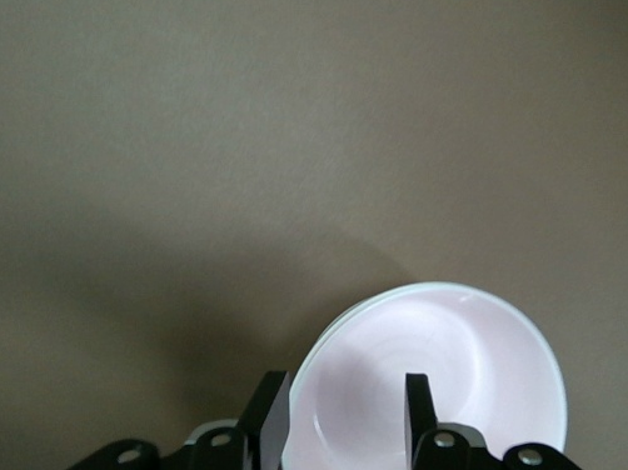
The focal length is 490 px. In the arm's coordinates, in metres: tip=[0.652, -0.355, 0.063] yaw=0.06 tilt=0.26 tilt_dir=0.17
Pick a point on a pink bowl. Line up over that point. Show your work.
Pink bowl: pixel (473, 374)
Spot straight below the gripper: (331, 366)
Error right in the picture ≈ 0.058 m
Error up in the picture ≈ -0.006 m
Picture right, in the arm's axes = (cos(yaw), sin(yaw)) = (cos(0.06), sin(0.06)) = (0.998, 0.060)
Picture up, in the arm's axes = (-sin(yaw), cos(yaw)) = (-0.060, 0.998)
Move = error right · picture right + error up · picture up = 0.058 · (0.998, 0.060) + (-0.006) · (-0.060, 0.998) = (0.058, -0.003) m
Goal = tip + move = (0.652, -0.355) + (0.058, -0.003) = (0.710, -0.358) m
Length of the move = √(0.058² + (-0.003)²) = 0.058 m
Lined up already (within 0.02 m)? 0.058 ≥ 0.02, so no
